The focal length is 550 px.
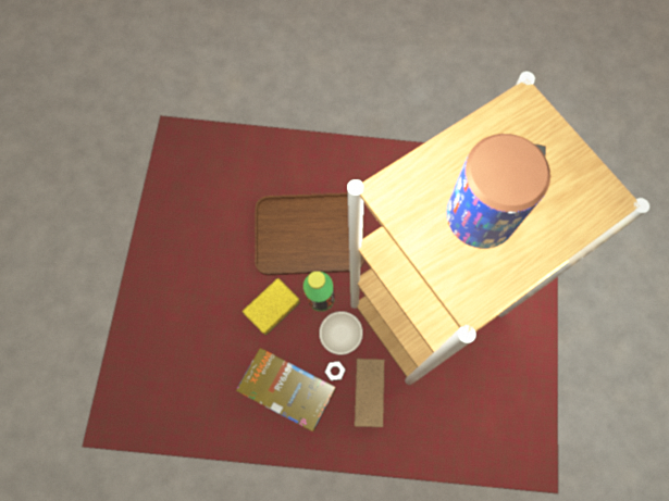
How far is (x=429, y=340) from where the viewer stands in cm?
71.9

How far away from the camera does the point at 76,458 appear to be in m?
1.82

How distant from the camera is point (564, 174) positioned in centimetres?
57.8

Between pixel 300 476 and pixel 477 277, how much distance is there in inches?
56.51

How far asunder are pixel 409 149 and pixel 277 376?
0.57m

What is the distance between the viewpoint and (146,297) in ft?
3.80

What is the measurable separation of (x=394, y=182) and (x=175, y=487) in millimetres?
1561

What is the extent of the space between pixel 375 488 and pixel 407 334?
3.436 ft

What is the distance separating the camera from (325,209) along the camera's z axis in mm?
1201

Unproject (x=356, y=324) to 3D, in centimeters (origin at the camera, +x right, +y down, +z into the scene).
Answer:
(4.5, 14.9, 110.6)

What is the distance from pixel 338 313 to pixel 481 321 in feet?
1.94

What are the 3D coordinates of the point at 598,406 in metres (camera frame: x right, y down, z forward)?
(0.896, 0.531, 1.801)

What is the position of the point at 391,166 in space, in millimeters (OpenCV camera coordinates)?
(61, -89, 587)

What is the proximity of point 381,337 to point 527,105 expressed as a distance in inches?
24.19

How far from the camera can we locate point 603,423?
1784 millimetres

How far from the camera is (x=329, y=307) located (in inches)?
44.06

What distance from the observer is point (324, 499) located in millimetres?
1750

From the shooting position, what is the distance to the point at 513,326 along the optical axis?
43.74 inches
